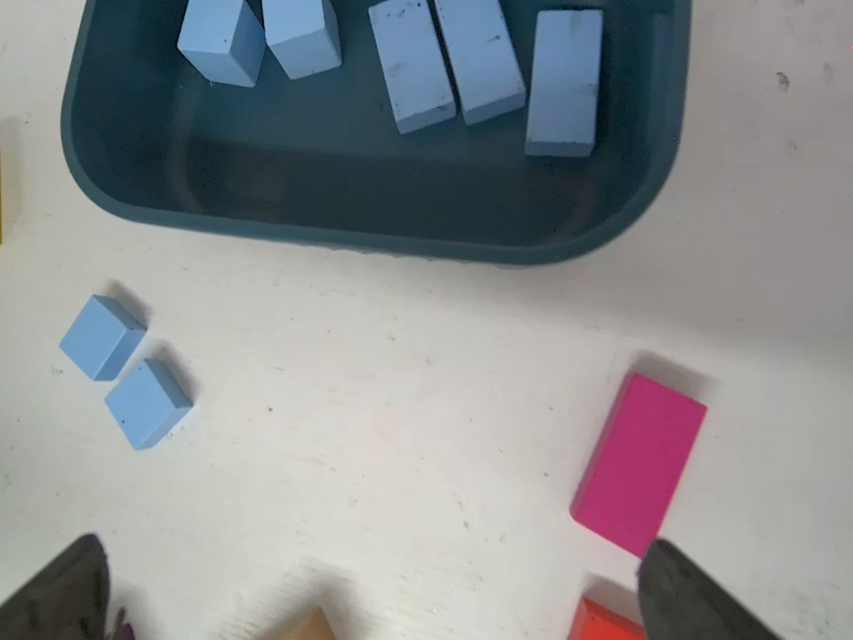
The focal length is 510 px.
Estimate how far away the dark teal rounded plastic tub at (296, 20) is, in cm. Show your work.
Physical span ≈ 24.8 cm
Edges: (86, 1), (686, 56)
Span in pixels = sqrt((686 - 86)^2 + (56 - 1)^2) = 603 px
Depth = focal length * physical span / span in pixels = 510 * 24.8 / 603 = 21.0 cm
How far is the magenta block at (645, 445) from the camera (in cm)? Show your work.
Physical span ≈ 5.9 cm
Edges: (606, 539), (669, 389)
Span in pixels = sqrt((669 - 606)^2 + (539 - 389)^2) = 163 px
Depth = focal length * physical span / span in pixels = 510 * 5.9 / 163 = 18.5 cm
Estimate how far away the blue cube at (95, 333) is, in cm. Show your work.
Physical span ≈ 3.3 cm
Edges: (75, 320), (129, 357)
Span in pixels = sqrt((129 - 75)^2 + (357 - 320)^2) = 65 px
Depth = focal length * physical span / span in pixels = 510 * 3.3 / 65 = 25.9 cm
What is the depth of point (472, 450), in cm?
22.5
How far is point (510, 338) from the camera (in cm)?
23.0
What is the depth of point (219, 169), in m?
0.273
